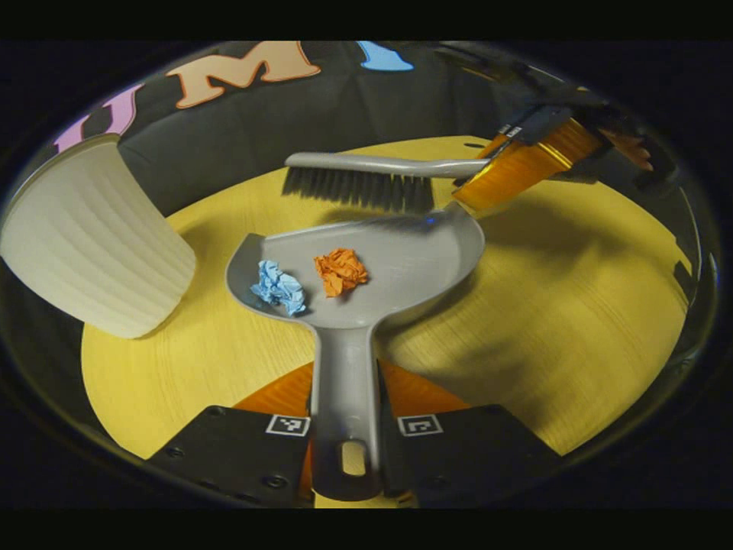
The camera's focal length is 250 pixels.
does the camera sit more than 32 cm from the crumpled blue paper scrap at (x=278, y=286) no
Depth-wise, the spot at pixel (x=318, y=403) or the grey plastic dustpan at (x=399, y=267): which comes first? the spot at pixel (x=318, y=403)
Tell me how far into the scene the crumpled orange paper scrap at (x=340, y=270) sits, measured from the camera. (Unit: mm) ~199 mm
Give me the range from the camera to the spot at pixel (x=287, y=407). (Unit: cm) ~8.3 cm
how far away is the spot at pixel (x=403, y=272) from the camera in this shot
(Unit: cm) ~20.7 cm
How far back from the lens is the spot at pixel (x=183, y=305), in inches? ~8.6 in
